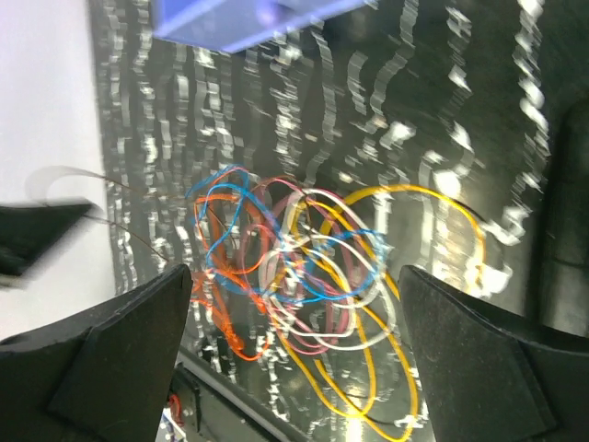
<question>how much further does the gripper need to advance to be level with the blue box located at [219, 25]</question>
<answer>23 centimeters.</answer>
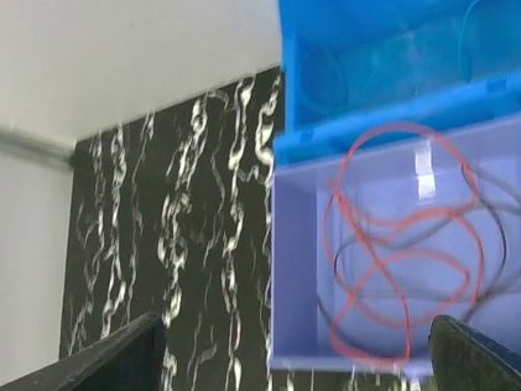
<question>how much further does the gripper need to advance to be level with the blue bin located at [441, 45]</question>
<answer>34 centimeters.</answer>
